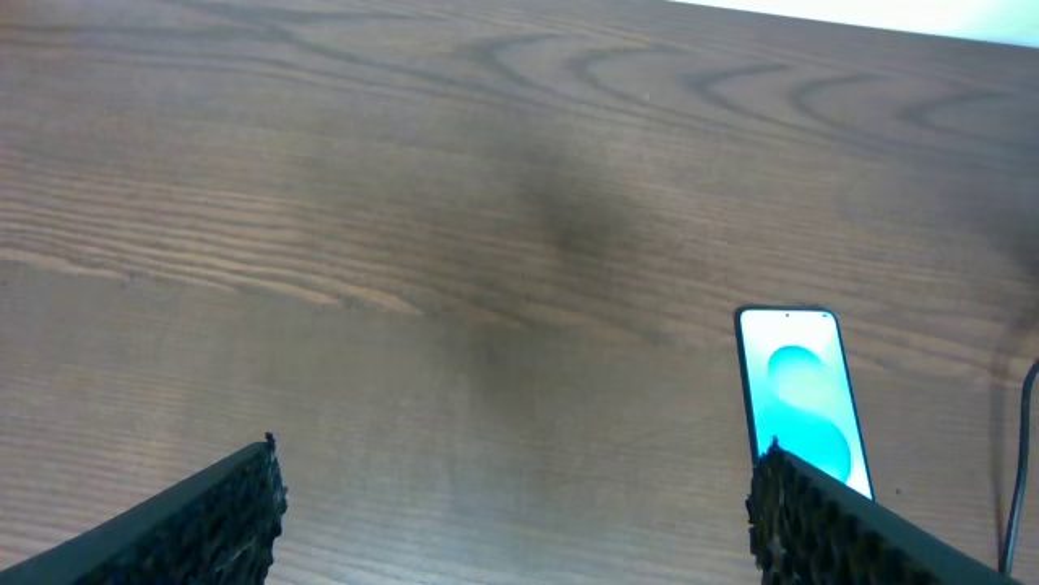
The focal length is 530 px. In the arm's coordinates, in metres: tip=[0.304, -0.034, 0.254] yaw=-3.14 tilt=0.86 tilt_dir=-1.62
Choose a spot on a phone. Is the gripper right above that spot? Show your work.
Phone: pixel (799, 398)
Spot straight below the gripper: (493, 506)
Offset right in the picture ≈ 0.209 m
Offset up in the picture ≈ 0.072 m
Picture right, in the arm's axes = (cos(yaw), sin(yaw)) = (cos(-3.14), sin(-3.14)) = (-1.000, -0.002)
Picture up, in the arm's axes = (-sin(yaw), cos(yaw)) = (0.002, -1.000)
Move = offset right × picture right + offset up × picture up = 0.209 × (-1.000, -0.002) + 0.072 × (0.002, -1.000) = (-0.209, -0.072) m
New position = tip + move = (0.304, -0.034) + (-0.209, -0.072) = (0.095, -0.106) m
Length of the move = √((-0.209)² + (-0.072)²) = 0.221 m
Lined up (within 0.02 m)? 0.221 ≥ 0.02, so no
